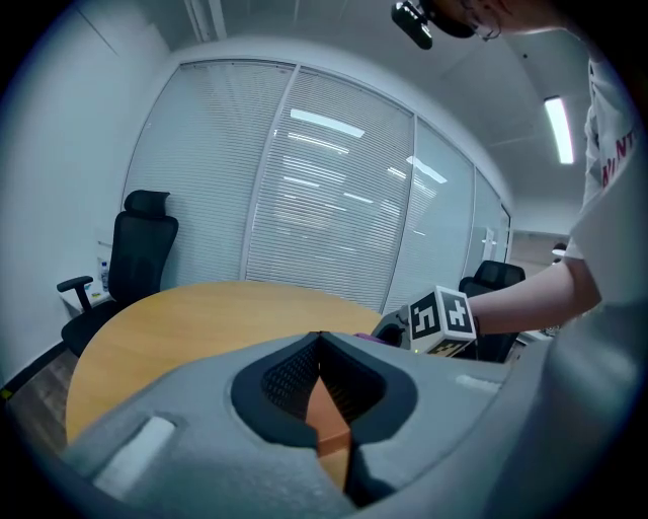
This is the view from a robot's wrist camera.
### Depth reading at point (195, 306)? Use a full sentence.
In this image, the depth of point (195, 306) is roughly 43.3 cm.

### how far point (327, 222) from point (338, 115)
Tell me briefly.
Straight-line distance, point (327, 222) to point (338, 115): 85.3 cm.

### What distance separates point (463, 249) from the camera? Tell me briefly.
By my estimate, point (463, 249) is 140.6 cm from the camera.

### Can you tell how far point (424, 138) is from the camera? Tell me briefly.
The picture puts point (424, 138) at a depth of 109.1 cm.

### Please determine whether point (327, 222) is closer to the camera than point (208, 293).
No

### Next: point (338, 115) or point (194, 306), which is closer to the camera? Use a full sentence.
Checking point (338, 115) against point (194, 306), the one with less depth is point (194, 306).

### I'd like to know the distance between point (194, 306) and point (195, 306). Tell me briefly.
As the crow flies, point (194, 306) to point (195, 306) is 0.4 cm.

